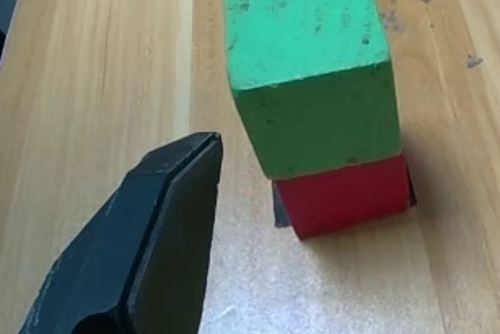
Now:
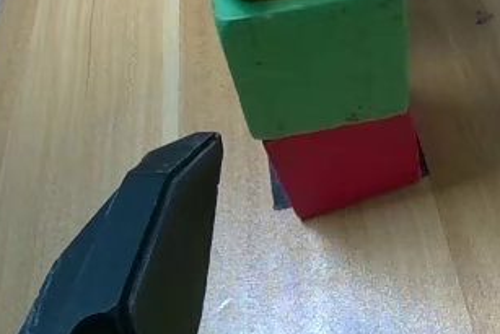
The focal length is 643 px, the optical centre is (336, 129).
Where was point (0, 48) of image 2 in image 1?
[18, 52]
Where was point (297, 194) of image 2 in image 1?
[298, 220]
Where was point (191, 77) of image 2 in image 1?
[201, 96]
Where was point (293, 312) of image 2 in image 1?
[290, 321]
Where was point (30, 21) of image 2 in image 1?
[47, 28]
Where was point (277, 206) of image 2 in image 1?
[278, 224]
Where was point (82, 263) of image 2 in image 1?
on the gripper
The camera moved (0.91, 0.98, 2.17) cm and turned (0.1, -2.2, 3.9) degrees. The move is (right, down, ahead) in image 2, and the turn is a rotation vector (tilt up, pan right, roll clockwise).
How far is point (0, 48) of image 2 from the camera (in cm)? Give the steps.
Same point in image 1: (18, 52)
Lens distortion: small
Corrected for the turn = (18, 52) rotated by (-0.1, 2.2, -3.9) degrees = (44, 75)
Parallax in x = 44 - 0 = 44 px
Pixels from centre = 44 - 336 = -292 px
Depth = (focal length * move right - pixels from centre * move ahead) / parallax = (643 * 0.91 - (-292) * 2.17) / 44 = (585.13 - (-633.64)) / 44 = 1218.77 / 44 = 27.7 cm
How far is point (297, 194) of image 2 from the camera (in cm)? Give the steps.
Same point in image 1: (298, 220)
Lens distortion: small
Corrected for the turn = (298, 220) rotated by (-0.1, 2.2, -3.9) degrees = (329, 223)
Parallax in x = 329 - 297 = 32 px
Pixels from centre = 329 - 336 = -7 px
Depth = (focal length * move right - pixels from centre * move ahead) / parallax = (643 * 0.91 - (-7) * 2.17) / 32 = (585.13 - (-15.19)) / 32 = 600.32 / 32 = 18.8 cm
